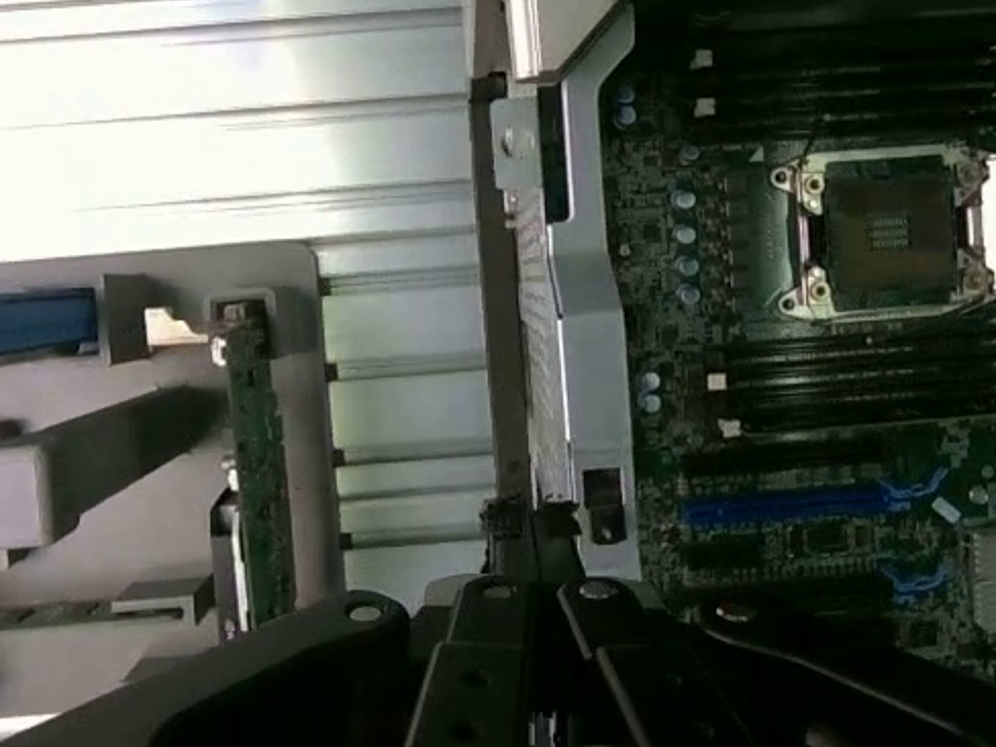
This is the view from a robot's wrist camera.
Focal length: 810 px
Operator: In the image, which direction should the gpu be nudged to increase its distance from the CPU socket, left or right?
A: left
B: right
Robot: A
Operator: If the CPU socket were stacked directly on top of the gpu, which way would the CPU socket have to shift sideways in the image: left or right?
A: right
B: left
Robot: B
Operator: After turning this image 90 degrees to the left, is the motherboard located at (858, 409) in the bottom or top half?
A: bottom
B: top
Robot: B
